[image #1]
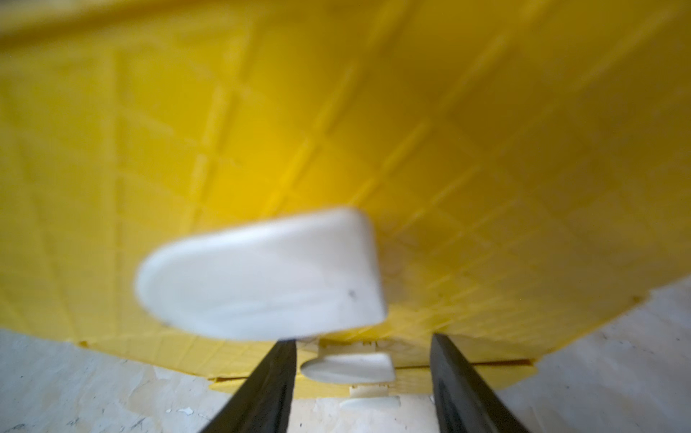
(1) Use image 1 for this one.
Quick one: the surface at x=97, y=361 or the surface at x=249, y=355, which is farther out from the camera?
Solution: the surface at x=97, y=361
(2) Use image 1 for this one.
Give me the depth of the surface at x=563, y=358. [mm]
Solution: 181 millimeters
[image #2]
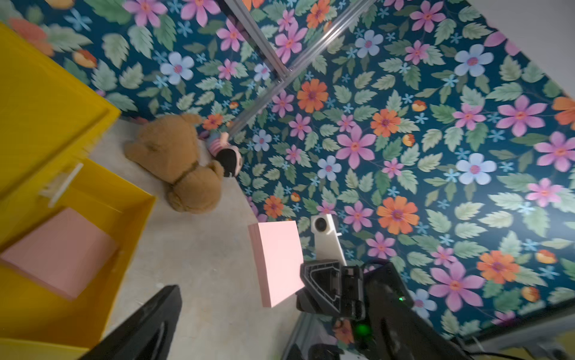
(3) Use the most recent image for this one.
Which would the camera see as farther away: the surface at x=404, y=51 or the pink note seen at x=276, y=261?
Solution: the surface at x=404, y=51
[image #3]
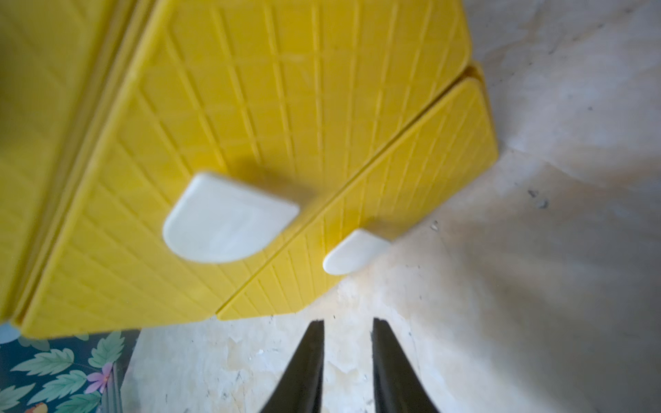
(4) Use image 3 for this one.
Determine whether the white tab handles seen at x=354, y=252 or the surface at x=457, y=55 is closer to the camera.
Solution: the surface at x=457, y=55
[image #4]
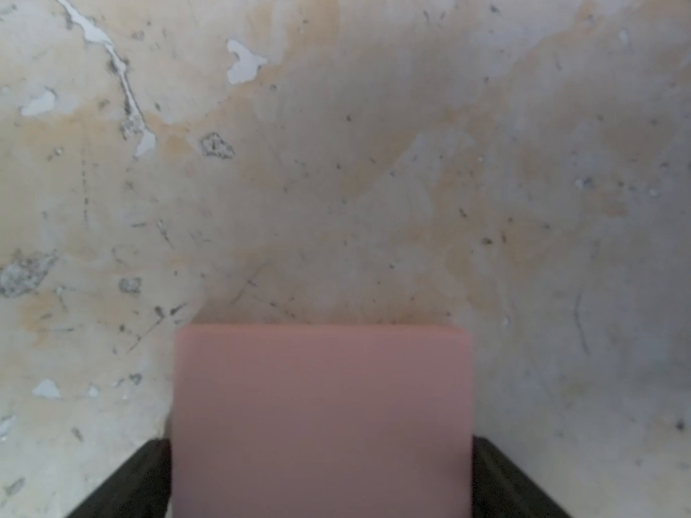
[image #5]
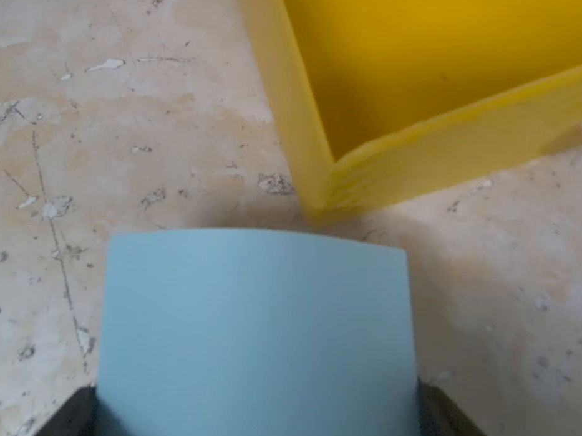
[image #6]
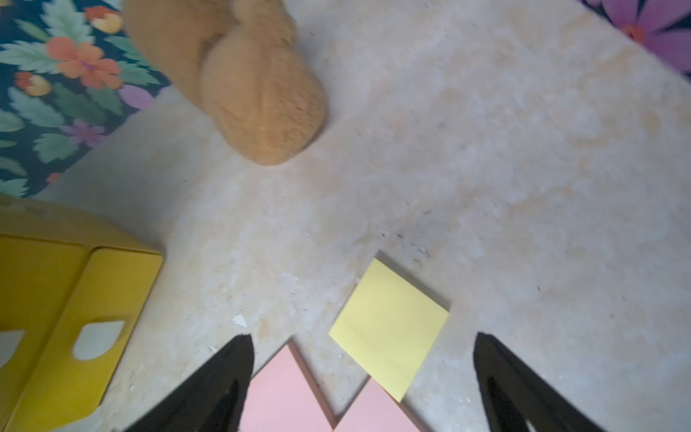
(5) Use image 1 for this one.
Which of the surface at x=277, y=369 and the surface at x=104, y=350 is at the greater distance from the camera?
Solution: the surface at x=104, y=350
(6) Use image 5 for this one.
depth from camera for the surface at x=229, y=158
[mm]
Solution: 145 millimeters
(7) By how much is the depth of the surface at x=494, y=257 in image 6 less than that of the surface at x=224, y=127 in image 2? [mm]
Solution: 671 millimeters
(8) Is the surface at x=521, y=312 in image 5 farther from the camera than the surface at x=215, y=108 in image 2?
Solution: nope
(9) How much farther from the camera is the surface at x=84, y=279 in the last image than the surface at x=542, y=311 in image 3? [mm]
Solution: 132 millimeters
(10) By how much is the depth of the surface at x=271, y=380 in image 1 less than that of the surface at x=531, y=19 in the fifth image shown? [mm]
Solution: 85 millimeters
